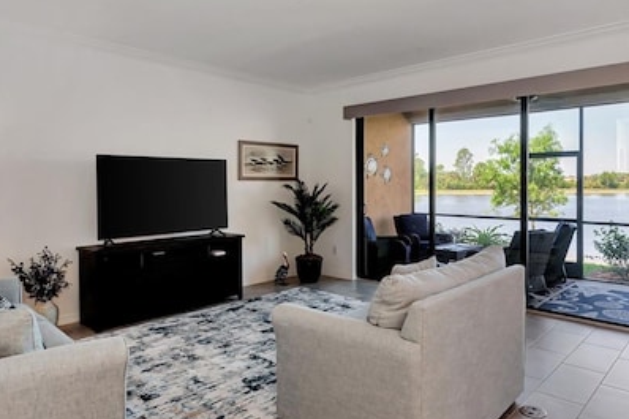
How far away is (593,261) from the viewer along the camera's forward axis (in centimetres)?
442

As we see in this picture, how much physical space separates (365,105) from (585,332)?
3.60 metres

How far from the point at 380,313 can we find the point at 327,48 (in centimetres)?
327

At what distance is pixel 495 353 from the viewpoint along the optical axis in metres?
2.42

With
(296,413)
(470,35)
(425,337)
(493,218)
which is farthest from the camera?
(493,218)

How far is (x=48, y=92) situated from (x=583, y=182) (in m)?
5.22

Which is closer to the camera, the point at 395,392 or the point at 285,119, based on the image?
the point at 395,392

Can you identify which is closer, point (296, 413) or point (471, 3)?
point (296, 413)

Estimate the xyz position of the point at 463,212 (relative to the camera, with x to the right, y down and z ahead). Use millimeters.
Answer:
(1797, 30, 5251)

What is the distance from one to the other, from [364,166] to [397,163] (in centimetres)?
46

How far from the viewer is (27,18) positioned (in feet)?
12.9

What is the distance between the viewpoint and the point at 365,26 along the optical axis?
391 centimetres

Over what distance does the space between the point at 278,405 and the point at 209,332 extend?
1.72 meters

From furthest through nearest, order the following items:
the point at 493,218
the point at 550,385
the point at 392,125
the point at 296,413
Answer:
the point at 392,125
the point at 493,218
the point at 550,385
the point at 296,413

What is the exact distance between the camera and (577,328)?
4.04m

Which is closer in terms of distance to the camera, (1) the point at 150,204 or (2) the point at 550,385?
(2) the point at 550,385

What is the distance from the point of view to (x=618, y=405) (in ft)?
8.73

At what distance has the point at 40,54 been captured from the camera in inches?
169

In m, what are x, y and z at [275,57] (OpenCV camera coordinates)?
(-0.41, -1.69, 4.95)

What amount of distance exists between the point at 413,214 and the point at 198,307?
2818 mm

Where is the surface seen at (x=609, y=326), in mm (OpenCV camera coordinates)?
(2717, 1070, 3995)

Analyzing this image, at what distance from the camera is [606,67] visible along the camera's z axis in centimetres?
382

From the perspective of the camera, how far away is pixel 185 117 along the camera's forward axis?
536cm
